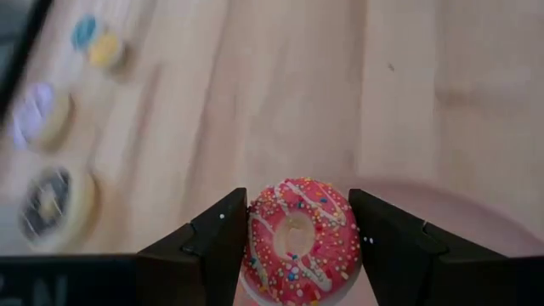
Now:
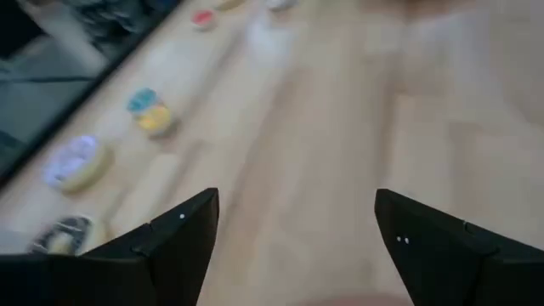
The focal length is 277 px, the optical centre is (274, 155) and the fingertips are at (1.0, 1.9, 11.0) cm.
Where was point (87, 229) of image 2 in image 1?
[70, 184]
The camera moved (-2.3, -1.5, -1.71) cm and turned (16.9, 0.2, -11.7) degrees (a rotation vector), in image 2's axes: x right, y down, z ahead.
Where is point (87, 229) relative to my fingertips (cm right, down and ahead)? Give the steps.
Match in image 1: (70, 184)
Lens distortion: small
With the camera's turn undone = (70, 184) rotated by (-16.9, -0.2, 11.7) degrees = (47, 225)
Shift in x = 47 - 87 = -40 px
Pixels from centre = 47 - 274 = -227 px
Depth = (focal length * move right - pixels from centre * move ahead) / shift = (277 * (-2.3) - (-227) * (-1.71)) / (-40) = (-637.1 - 388.17) / (-40) = -1025.27 / (-40) = 25.6 cm
Right of the camera ~ -17.5 cm
Down from the camera ~ 6.8 cm
Offset = (right, down, depth) - fingertips = (-17.5, 6.8, 25.6) - (1.0, 1.9, 11.0) = (-18.5, 4.9, 14.6) cm
Would closing now pinch that exact spot? no
